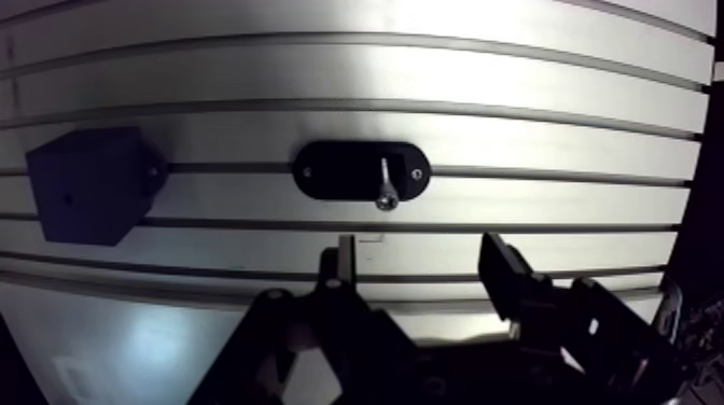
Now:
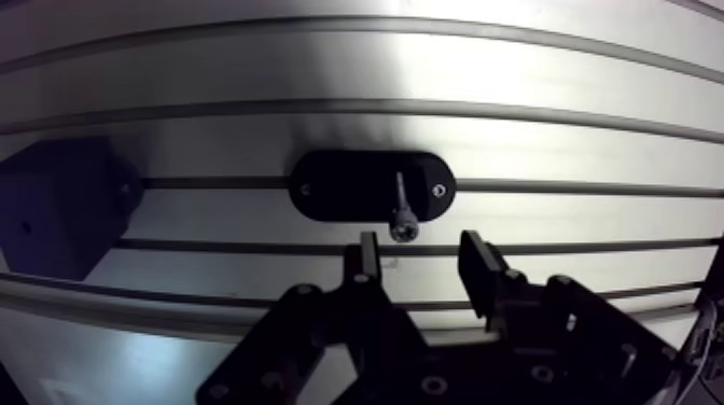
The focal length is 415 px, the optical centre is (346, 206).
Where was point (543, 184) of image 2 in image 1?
[508, 172]
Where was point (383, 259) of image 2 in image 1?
[371, 234]
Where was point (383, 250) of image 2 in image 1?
[369, 227]
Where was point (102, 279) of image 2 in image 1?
[124, 255]
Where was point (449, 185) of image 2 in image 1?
[425, 170]
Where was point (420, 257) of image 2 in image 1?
[403, 234]
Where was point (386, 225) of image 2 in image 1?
[372, 203]
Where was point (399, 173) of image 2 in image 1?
[383, 159]
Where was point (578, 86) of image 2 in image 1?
[536, 88]
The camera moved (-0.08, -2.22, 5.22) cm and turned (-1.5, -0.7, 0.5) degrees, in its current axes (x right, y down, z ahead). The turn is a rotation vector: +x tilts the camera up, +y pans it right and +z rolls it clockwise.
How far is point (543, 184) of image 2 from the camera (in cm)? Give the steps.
Match in image 1: (508, 172)
Lens distortion: too large to triangulate
Depth ~ 26.5 cm
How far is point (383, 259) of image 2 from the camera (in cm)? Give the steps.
Match in image 1: (371, 234)
Lens distortion: small
With the camera's turn undone = (371, 234) rotated by (1.5, 0.7, -0.5) degrees = (376, 223)
Parallax in y = 223 - 259 = -36 px
Pixels from centre = 223 - 206 = 17 px
Depth = (focal length * move down - pixels from centre * move ahead) / parallax = (415 * (-2.22) - 17 * 5.22) / (-36) = (-921.3 - 88.74) / (-36) = -1010.04 / (-36) = 28.1 cm
